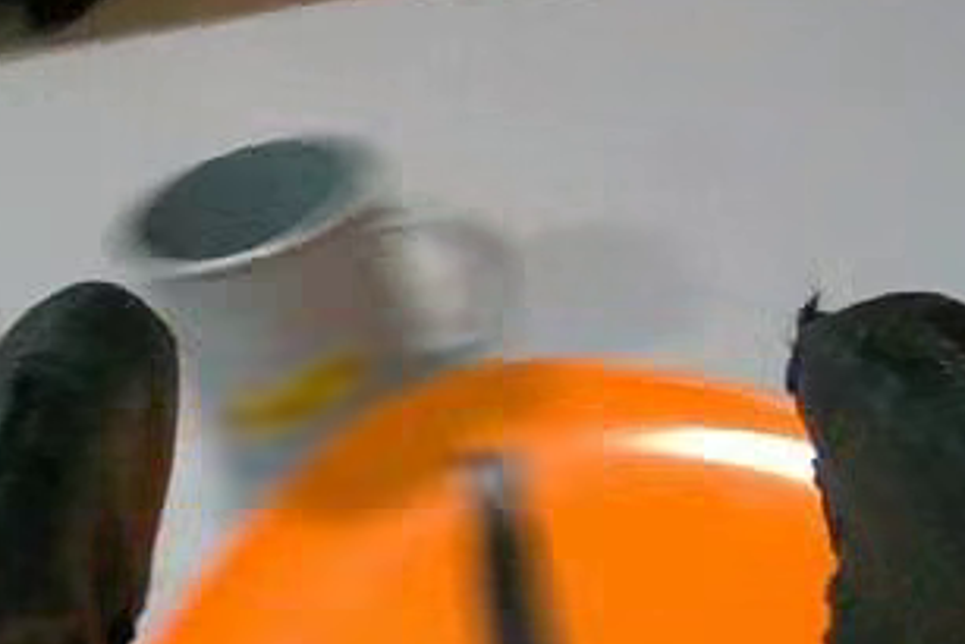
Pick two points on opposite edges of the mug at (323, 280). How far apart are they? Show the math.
True size ~ 9.1 cm
Edge pixels: (244, 150), (390, 388)
Size in pixels = sqrt((390 - 244)**2 + (388 - 150)**2) = 279 px
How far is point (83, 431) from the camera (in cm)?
8.0
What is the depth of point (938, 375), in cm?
8.1
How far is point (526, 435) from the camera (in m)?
0.377
